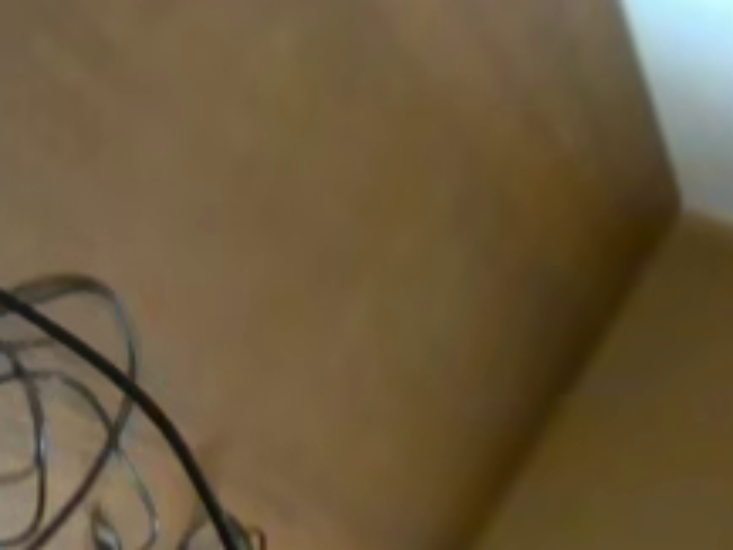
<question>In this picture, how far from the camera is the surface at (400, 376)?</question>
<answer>79.5 cm</answer>
